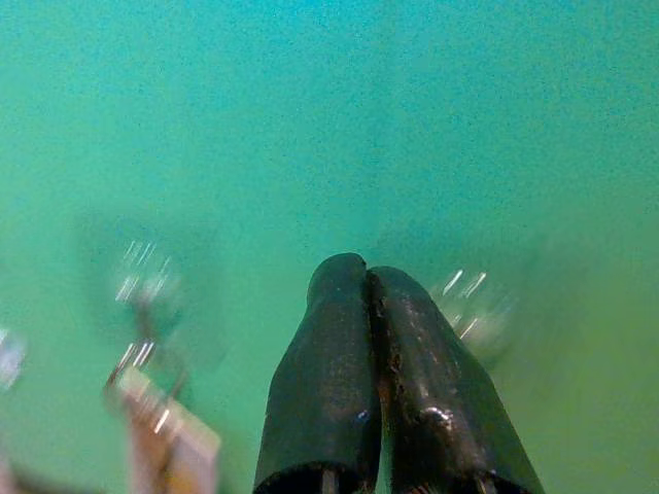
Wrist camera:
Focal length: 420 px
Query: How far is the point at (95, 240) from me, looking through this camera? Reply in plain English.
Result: 14.0 centimetres.
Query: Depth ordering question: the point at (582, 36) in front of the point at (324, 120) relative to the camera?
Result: Yes.
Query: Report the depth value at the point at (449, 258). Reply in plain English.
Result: I'd say 11.2 centimetres.
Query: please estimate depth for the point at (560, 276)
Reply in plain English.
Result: Looks like 10.5 centimetres.
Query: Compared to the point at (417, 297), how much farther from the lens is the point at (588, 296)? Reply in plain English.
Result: That's about 2.7 centimetres.
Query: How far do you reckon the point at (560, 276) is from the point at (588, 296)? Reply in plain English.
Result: approx 0.8 centimetres
